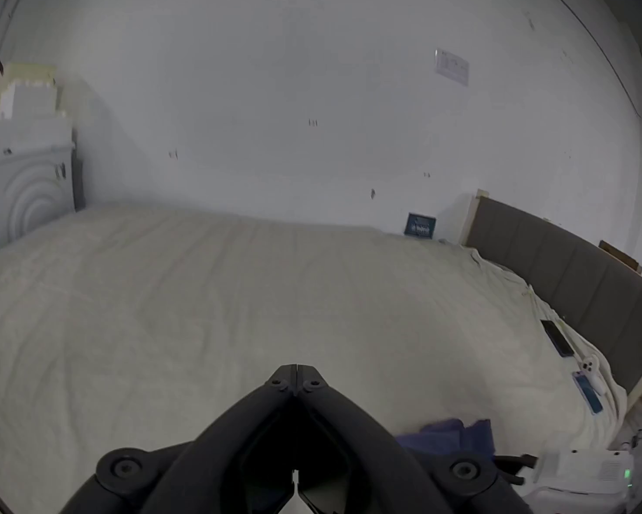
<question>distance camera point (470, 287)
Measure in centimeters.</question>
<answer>It's about 73.2 centimeters away.</answer>
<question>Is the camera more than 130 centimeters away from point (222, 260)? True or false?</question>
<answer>False</answer>
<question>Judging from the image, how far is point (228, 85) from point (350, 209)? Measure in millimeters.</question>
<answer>Estimated: 826 millimeters.</answer>
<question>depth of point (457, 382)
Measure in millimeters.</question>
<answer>Approximately 368 millimeters.</answer>
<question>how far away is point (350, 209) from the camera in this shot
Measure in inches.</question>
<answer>Approximately 46.7 inches.</answer>
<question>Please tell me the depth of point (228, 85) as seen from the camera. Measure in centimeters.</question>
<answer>About 87.8 centimeters from the camera.</answer>
